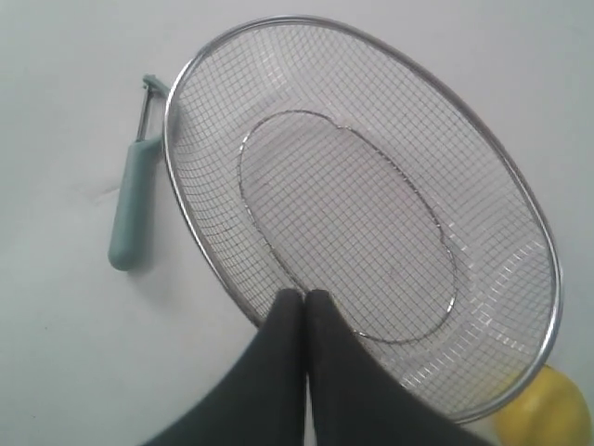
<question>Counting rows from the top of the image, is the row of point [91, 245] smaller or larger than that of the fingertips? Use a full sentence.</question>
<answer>The row number is smaller for point [91, 245].</answer>
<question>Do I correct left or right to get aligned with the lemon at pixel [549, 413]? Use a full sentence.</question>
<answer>Relative to my fingers, the lemon at pixel [549, 413] is on my right.</answer>
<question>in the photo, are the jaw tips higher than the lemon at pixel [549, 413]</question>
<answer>Yes.</answer>
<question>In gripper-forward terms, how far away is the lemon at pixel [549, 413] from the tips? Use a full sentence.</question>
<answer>To be level with the lemon at pixel [549, 413], the gripper must still advance 11.8 cm.</answer>
